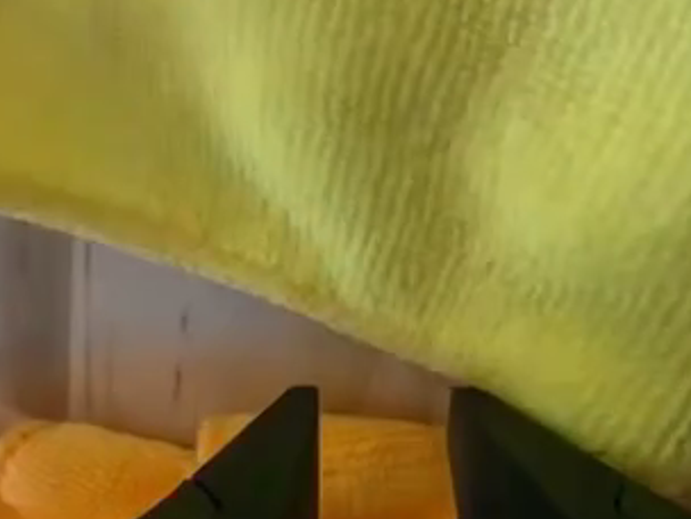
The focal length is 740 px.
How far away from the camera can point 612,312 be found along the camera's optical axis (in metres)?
0.09

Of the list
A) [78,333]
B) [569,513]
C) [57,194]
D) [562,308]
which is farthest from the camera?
[78,333]

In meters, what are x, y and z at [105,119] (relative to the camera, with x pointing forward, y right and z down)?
(0.107, -0.035, -0.020)

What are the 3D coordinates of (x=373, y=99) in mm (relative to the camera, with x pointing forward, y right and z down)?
(90, 3, -19)

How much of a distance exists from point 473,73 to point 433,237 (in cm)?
2.1

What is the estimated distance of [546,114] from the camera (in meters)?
0.09

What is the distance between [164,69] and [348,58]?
0.03m

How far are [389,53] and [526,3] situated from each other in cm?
1.6

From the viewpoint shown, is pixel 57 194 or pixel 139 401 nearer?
pixel 57 194

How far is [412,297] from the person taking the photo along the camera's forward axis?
0.328 feet

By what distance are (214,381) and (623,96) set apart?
0.09 meters

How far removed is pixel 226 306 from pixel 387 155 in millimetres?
44

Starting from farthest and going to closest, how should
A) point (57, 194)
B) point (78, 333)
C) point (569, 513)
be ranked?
point (78, 333) → point (57, 194) → point (569, 513)

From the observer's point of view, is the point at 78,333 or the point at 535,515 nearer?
the point at 535,515

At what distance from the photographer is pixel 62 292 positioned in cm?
13.6

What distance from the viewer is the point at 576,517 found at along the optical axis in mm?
66

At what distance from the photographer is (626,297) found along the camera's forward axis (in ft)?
0.28

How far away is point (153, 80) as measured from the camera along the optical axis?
10.2cm

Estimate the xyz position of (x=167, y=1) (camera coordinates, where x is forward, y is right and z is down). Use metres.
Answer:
(0.097, -0.023, -0.033)

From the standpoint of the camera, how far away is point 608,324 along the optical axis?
8.9 cm

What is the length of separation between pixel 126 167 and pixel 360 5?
0.04 meters

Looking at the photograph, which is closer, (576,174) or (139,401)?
(576,174)

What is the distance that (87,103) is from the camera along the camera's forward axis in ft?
0.35
